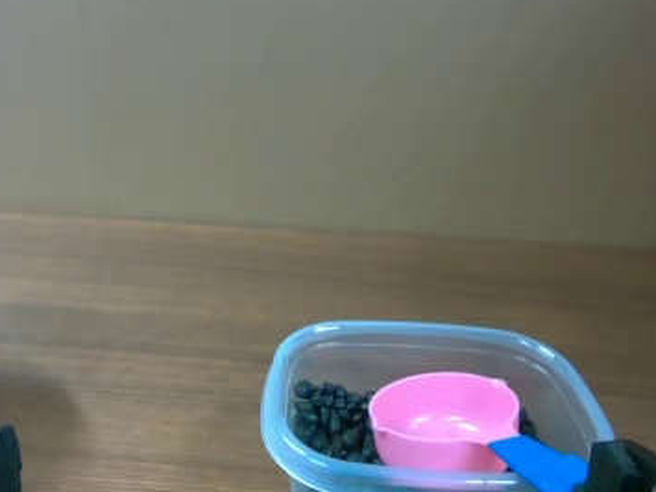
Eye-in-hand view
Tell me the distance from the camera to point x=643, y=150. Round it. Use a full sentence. Along the camera's viewing axis, point x=643, y=150 is 61 centimetres out.
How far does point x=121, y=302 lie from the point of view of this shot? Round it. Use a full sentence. The distance from the camera to point x=121, y=302 is 48 centimetres.
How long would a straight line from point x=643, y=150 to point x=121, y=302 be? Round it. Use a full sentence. Between point x=643, y=150 and point x=121, y=302, the distance is 52 centimetres.
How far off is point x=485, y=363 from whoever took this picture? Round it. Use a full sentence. From the viewpoint of this photo, point x=485, y=363 is 34 centimetres away.
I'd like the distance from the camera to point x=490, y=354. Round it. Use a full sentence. Along the camera's viewing axis, point x=490, y=354 is 34 centimetres out.
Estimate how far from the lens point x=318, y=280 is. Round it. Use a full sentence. From the lens, point x=318, y=280 is about 54 centimetres away.
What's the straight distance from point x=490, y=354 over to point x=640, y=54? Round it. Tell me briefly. Straight-line distance, point x=490, y=354 to point x=640, y=54: 39 centimetres.
